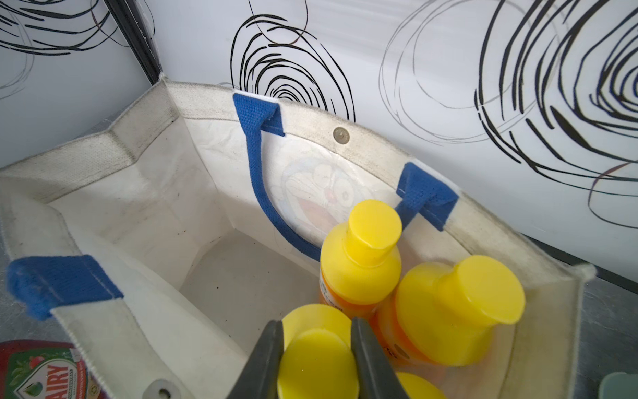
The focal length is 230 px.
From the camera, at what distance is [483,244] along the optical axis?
135mm

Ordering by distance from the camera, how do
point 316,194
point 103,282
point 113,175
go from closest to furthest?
point 103,282 → point 113,175 → point 316,194

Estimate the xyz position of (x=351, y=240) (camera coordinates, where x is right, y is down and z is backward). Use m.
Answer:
(0.017, 0.020, -0.123)

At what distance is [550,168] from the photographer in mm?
328

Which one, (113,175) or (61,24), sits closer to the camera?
(113,175)

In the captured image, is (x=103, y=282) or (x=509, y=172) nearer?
(x=103, y=282)

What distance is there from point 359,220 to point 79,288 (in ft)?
0.482

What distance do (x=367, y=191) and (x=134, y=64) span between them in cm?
73.1

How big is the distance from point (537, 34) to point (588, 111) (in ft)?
0.348

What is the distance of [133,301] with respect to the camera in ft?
0.423

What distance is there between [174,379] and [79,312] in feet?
0.174

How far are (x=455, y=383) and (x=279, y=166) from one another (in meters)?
0.202

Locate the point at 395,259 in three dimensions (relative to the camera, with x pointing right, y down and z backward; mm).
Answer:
(47, 35, -145)

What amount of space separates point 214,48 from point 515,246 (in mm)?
604

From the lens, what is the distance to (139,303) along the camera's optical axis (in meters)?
0.130

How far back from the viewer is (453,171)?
40.4 centimetres

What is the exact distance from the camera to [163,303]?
0.478 feet

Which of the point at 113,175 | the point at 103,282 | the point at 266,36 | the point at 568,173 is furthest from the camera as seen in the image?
the point at 266,36

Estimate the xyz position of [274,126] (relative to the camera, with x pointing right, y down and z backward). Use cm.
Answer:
(-3.9, -5.9, -19.9)

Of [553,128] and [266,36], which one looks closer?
[553,128]

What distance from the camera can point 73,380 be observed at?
213 mm

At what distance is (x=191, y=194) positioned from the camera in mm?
250

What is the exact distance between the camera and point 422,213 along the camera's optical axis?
0.158 meters
